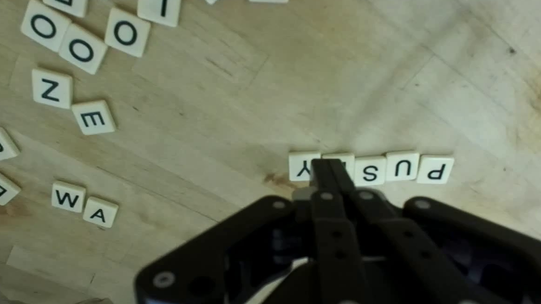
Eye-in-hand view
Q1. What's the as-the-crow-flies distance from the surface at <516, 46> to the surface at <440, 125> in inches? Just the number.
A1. 2.0

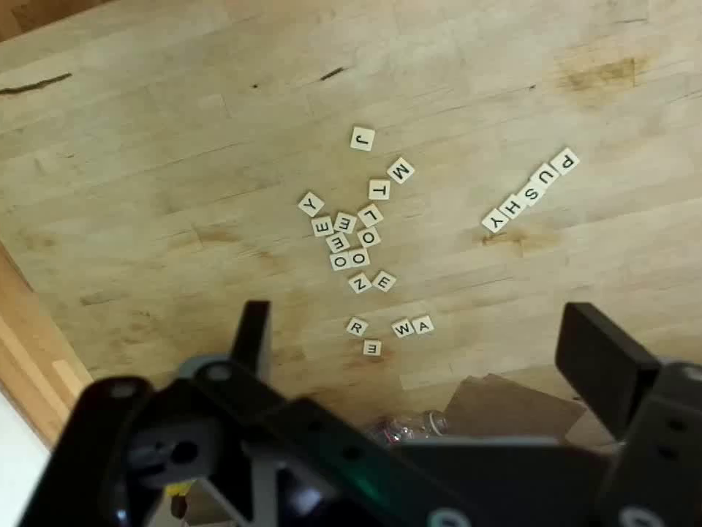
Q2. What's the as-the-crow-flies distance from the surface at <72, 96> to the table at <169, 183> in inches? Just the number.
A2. 4.4

